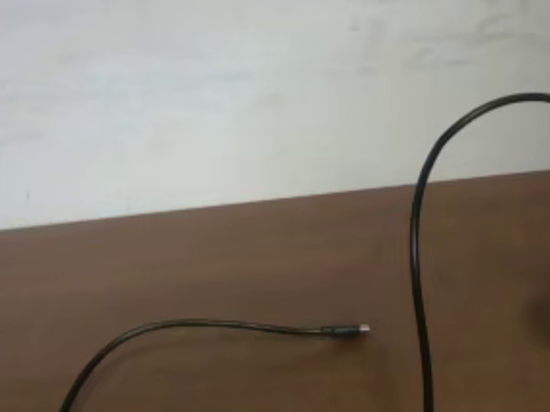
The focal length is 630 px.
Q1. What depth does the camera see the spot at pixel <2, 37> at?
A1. Around 61.2 cm.

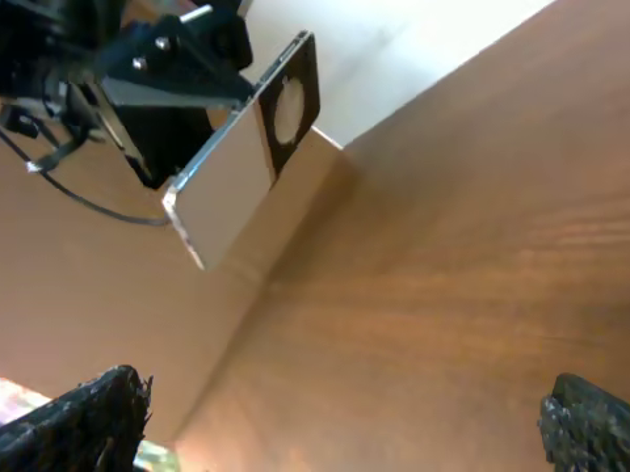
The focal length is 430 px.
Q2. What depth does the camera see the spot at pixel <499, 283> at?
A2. Around 33.3 cm.

